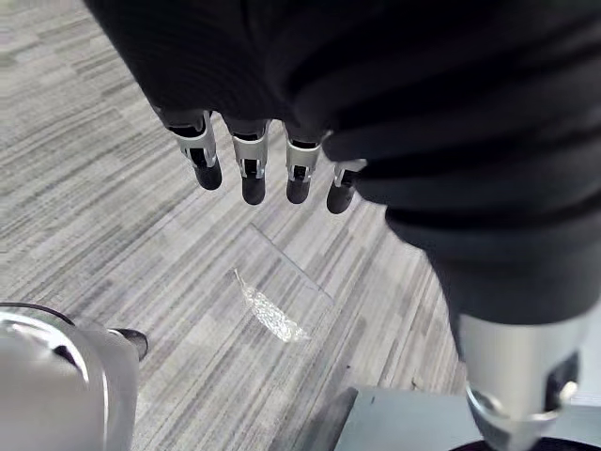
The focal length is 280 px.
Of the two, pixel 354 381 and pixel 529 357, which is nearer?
pixel 529 357

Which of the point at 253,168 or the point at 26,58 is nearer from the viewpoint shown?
the point at 253,168

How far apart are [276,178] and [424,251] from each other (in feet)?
2.435

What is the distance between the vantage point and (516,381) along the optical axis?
77 millimetres

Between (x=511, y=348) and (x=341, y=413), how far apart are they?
67.8cm

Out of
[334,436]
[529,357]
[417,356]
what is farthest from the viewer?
[417,356]

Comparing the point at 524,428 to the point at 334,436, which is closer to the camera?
the point at 524,428

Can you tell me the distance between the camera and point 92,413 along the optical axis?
0.218 m

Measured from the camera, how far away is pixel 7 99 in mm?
572

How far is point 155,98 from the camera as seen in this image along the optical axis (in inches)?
3.63

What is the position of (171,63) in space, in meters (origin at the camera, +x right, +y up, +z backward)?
(-0.035, 0.045, -0.074)

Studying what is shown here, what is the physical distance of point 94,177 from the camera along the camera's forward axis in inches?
23.21

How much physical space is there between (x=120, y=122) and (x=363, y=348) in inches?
31.55

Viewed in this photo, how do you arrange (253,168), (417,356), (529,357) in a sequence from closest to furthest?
1. (529,357)
2. (253,168)
3. (417,356)

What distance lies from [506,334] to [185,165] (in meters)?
0.731

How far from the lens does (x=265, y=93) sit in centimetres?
7.7

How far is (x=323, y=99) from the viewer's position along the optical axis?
0.197ft

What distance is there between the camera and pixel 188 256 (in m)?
0.610

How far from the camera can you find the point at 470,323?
0.074 metres

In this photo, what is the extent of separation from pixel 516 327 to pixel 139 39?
11.2 cm

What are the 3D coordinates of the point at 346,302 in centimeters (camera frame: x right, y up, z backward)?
(10.4, -17.7, -75.2)

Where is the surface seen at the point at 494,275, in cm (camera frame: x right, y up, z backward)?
(4.0, -0.9, -6.1)

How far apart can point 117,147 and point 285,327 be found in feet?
1.815
